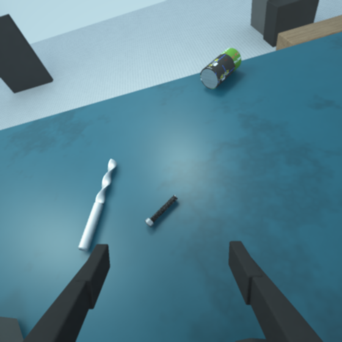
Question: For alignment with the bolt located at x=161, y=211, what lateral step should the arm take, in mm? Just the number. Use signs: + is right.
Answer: -7

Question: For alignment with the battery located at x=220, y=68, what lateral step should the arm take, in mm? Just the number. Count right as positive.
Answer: 75

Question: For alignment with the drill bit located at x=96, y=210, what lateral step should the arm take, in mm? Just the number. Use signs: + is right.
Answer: -74

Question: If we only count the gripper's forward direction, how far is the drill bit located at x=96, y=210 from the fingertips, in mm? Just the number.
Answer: 96

